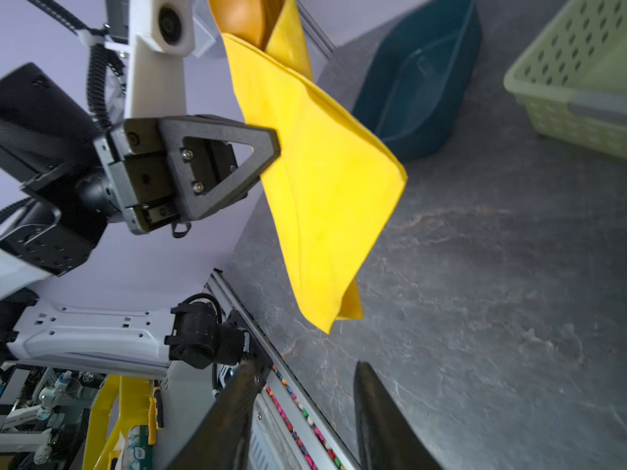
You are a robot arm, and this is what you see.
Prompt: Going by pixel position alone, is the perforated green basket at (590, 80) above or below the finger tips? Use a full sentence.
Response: The perforated green basket at (590, 80) appears above the finger tips in the image.

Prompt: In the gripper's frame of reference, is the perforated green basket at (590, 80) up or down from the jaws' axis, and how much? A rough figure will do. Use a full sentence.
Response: The TCP, moving up or down in the end effector's frame to center on the perforated green basket at (590, 80), needs to go 9 cm up.

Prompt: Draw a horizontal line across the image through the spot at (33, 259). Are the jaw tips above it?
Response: No.

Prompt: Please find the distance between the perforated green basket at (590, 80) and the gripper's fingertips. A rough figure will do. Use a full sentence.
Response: The perforated green basket at (590, 80) lies roughly 39 cm from the fingertips.

